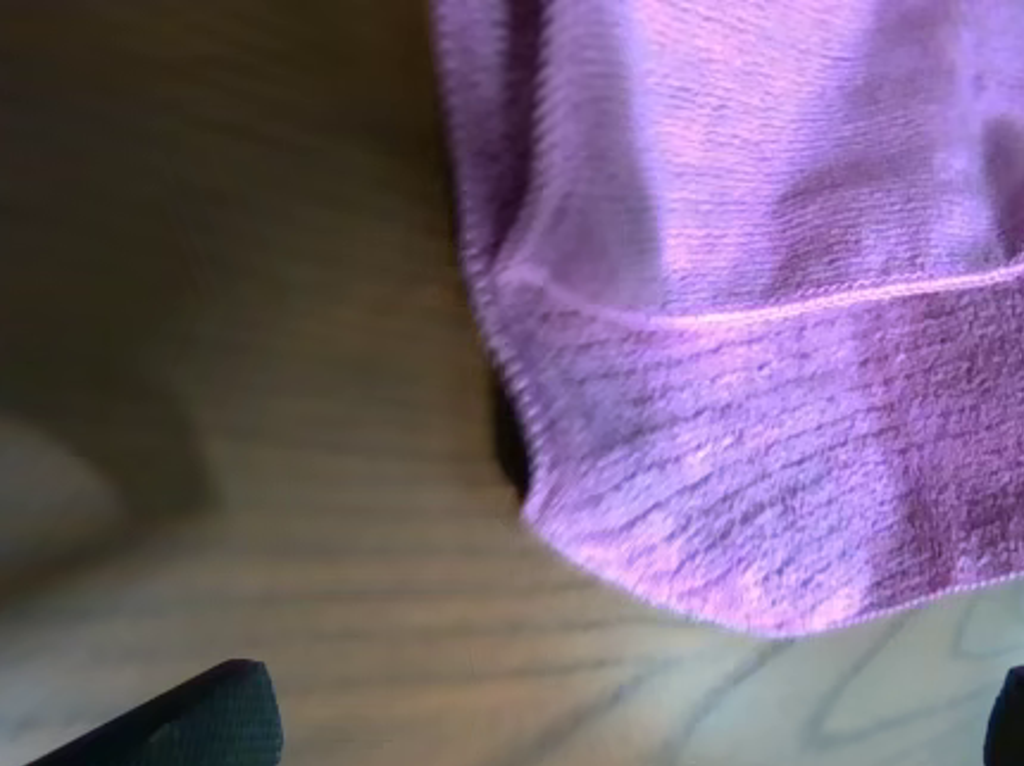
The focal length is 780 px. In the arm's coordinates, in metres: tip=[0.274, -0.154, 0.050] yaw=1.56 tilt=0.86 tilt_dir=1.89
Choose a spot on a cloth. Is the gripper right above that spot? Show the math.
Cloth: pixel (882, 277)
Spot straight below the gripper: (351, 566)
Error right in the image ≈ 0.120 m
Error up in the image ≈ 0.051 m
Image right, in the arm's axes = (cos(yaw), sin(yaw)) = (cos(1.56), sin(1.56)) = (0.011, 1.000)
Image up, in the arm's axes = (-sin(yaw), cos(yaw)) = (-1.000, 0.011)
Move = error right × image right + error up × image up = 0.120 × (0.011, 1.000) + 0.051 × (-1.000, 0.011) = (-0.050, 0.121) m
New position = tip + move = (0.274, -0.154) + (-0.050, 0.121) = (0.224, -0.033) m
Distance to move = √((-0.050)² + 0.121²) = 0.131 m
Lined up (within 0.02 m)? 0.131 ≥ 0.02, so no
